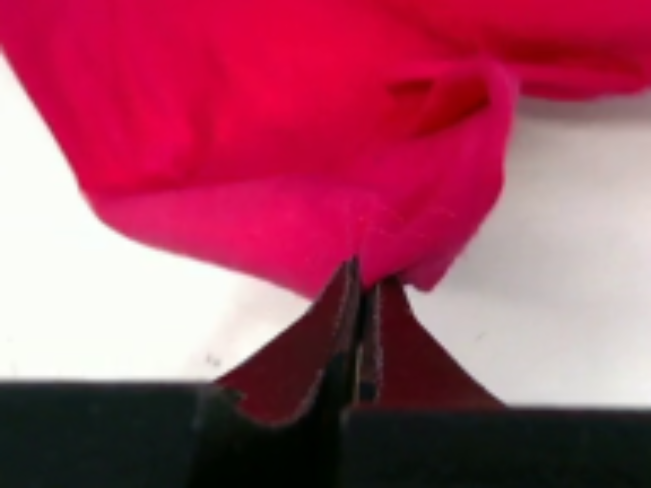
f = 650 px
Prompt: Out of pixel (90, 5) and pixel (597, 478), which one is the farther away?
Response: Pixel (90, 5).

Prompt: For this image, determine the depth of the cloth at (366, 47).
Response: 36.7 cm.

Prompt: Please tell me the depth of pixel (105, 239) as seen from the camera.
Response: 40.3 cm.

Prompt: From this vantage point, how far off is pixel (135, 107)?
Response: 37.9 cm.

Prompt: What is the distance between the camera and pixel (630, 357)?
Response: 42.0 cm.

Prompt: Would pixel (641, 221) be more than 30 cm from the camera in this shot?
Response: Yes.

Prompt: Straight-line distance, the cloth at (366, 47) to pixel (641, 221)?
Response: 21.3 cm.

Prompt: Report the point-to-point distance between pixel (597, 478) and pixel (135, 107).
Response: 38.0 cm.

